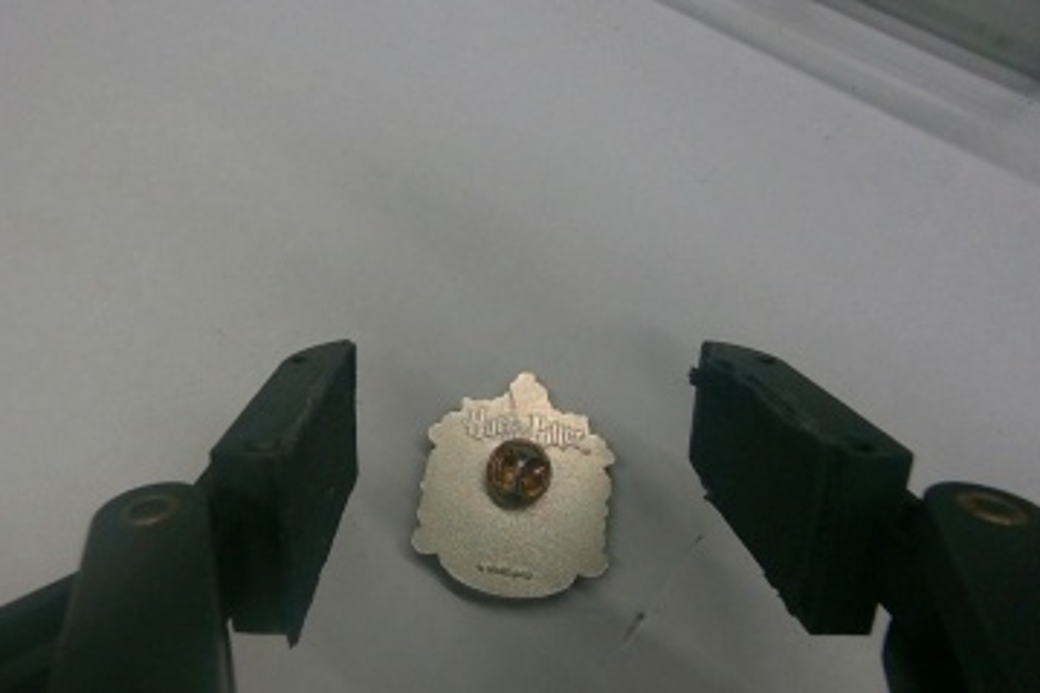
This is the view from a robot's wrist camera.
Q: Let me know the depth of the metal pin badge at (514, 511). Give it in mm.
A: 114
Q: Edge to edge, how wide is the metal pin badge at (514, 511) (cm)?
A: 3.4
